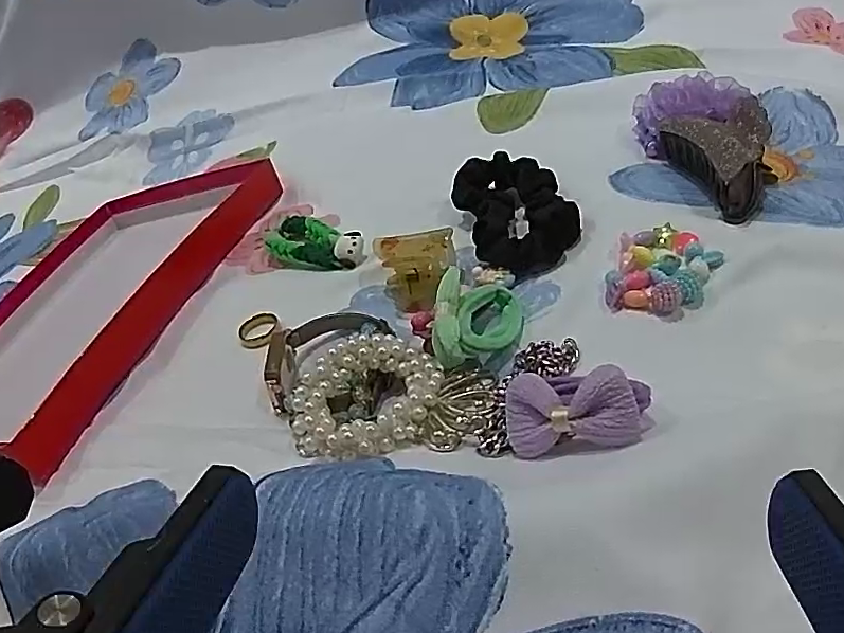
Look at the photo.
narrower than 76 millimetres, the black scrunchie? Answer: yes
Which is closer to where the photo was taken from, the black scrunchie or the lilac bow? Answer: the lilac bow
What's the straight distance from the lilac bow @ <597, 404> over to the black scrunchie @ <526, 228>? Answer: 141 millimetres
